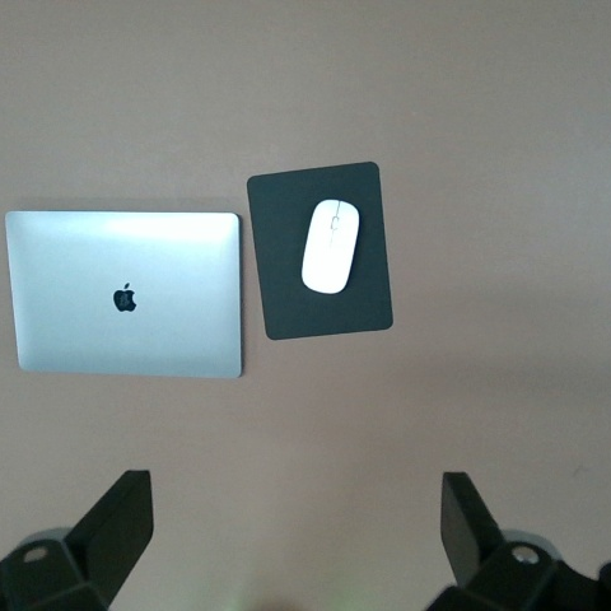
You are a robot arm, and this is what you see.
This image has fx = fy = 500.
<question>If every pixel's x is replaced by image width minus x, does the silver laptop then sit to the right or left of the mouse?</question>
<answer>right</answer>
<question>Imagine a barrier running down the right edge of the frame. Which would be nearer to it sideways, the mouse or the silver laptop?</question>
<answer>the mouse</answer>
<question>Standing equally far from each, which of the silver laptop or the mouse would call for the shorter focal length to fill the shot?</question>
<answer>the silver laptop</answer>
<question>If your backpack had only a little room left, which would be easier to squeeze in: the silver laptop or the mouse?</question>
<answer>the mouse</answer>
